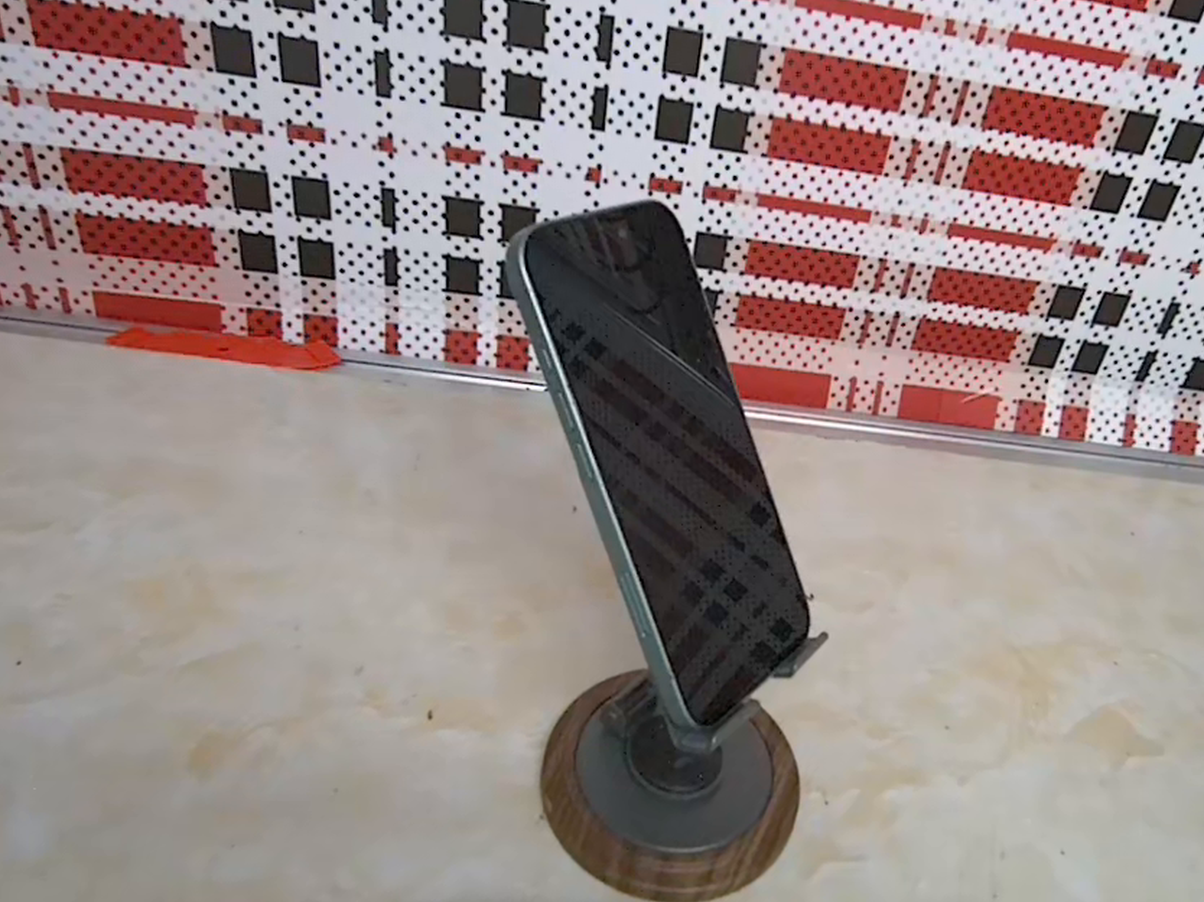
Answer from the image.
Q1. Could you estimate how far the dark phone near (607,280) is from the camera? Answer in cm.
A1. 28.5cm

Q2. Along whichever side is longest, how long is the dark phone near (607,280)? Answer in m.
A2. 0.145m

